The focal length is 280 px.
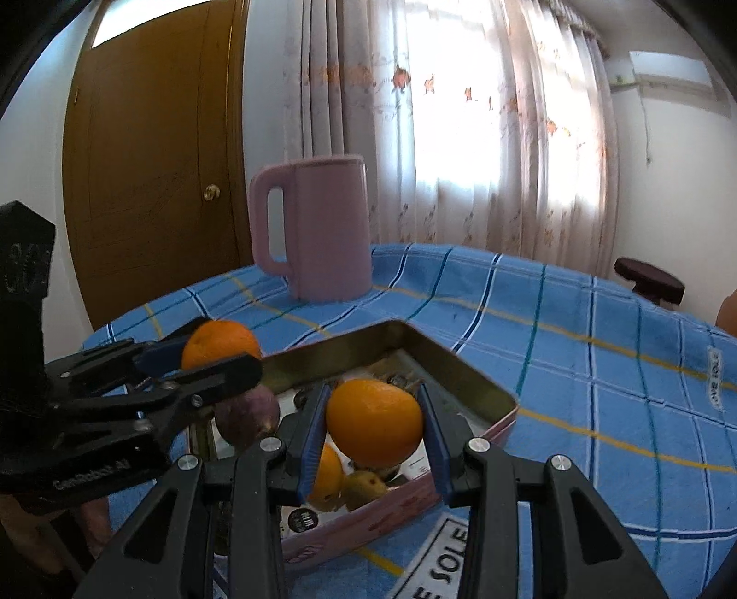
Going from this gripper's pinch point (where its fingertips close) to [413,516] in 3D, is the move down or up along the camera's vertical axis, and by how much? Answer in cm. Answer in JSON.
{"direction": "down", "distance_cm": 7.9}

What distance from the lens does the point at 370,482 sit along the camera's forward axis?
0.458 ft

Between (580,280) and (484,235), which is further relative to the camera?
(484,235)

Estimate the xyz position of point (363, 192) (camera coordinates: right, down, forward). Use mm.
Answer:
(-11, -183, 388)

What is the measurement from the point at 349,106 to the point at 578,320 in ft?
3.244

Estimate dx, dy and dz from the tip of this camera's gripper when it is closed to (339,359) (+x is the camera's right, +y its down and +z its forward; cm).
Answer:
(-3.0, 0.2, 12.5)

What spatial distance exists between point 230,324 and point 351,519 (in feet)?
0.367

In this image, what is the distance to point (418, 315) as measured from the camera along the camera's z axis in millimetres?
366

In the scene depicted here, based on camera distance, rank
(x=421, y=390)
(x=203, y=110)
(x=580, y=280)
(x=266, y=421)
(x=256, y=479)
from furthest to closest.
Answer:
(x=203, y=110) > (x=580, y=280) > (x=266, y=421) > (x=421, y=390) > (x=256, y=479)

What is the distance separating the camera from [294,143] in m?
0.781

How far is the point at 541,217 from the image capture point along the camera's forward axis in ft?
4.278

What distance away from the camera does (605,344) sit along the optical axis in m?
0.260

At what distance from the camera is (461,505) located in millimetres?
63

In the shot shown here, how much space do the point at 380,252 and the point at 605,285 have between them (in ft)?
1.255

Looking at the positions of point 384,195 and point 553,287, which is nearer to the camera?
point 553,287

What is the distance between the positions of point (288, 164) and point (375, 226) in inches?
28.58

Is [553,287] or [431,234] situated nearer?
[553,287]

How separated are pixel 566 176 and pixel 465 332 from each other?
171.3 centimetres

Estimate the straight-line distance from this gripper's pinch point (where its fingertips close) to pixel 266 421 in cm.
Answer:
8.3

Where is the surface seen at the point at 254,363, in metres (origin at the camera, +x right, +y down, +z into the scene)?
(-0.054, 0.021, 0.121)

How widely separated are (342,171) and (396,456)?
35.9cm

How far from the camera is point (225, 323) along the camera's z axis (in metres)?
0.133

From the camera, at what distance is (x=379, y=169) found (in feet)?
3.091

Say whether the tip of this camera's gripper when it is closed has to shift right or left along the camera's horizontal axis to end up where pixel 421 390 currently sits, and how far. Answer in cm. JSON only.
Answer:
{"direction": "right", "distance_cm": 1.9}

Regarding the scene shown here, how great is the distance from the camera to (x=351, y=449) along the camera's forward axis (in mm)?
96

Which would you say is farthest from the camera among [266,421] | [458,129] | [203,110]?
[458,129]

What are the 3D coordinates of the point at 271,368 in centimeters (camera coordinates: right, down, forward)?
(-8.2, 4.2, 21.9)
